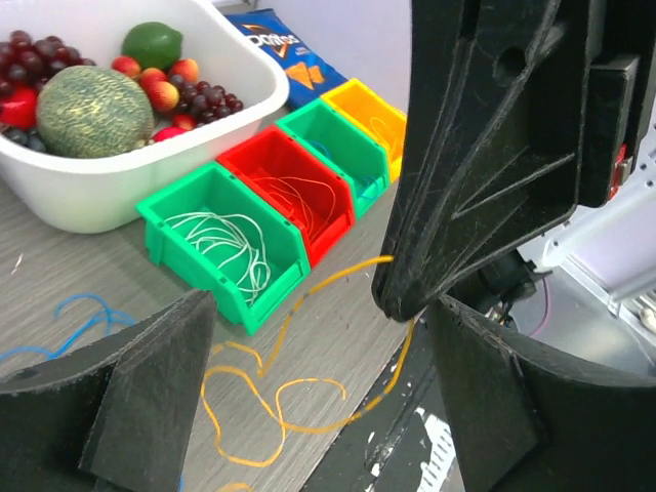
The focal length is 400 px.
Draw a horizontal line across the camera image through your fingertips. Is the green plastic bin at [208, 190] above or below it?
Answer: above
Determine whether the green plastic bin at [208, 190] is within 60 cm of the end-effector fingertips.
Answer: yes
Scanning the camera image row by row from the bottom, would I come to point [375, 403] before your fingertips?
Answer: yes
